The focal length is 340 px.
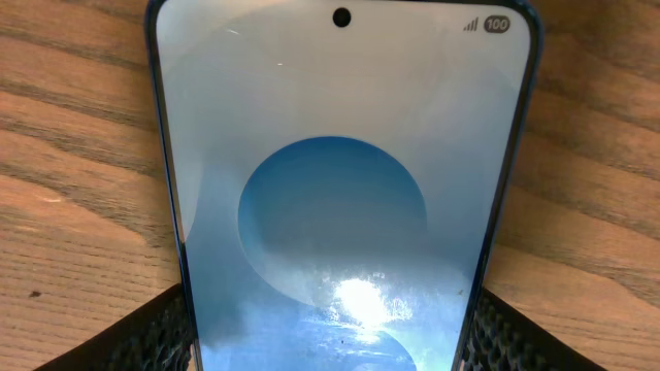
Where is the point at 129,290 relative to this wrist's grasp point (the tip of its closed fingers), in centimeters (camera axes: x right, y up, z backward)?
(-5.9, 0.3, -0.3)

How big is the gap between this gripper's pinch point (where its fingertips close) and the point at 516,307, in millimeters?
55

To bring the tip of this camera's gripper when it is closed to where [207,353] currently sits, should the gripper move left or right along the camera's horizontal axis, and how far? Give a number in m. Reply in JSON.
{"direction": "left", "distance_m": 0.034}

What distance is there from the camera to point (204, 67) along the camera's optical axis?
6.5cm

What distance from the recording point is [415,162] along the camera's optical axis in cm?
7.2

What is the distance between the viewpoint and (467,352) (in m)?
0.091

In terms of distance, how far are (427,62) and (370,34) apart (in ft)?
0.040

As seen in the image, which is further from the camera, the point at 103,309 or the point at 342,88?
the point at 103,309

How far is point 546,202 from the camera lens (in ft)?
0.283

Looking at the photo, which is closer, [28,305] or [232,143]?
[232,143]

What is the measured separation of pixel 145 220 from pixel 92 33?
1.82 inches

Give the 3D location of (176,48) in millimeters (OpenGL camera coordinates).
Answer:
(-30, 26, -64)

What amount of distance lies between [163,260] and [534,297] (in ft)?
0.354

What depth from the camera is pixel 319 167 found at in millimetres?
73

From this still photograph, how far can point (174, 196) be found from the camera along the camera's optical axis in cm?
7.6

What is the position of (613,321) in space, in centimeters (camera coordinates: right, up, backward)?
(8.4, -4.1, -10.0)

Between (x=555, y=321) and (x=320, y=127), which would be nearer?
(x=320, y=127)

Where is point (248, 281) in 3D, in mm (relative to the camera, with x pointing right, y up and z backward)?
(-21, -24, -84)

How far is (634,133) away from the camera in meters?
0.079

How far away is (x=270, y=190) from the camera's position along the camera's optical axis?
0.075 metres

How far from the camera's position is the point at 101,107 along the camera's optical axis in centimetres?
7.9

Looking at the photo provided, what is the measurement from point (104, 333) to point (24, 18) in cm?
7.0

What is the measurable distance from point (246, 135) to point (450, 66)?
43 millimetres

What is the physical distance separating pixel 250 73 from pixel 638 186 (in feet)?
0.323

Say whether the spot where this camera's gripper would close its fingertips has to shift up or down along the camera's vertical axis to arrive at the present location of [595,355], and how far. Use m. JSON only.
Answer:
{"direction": "down", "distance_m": 0.020}
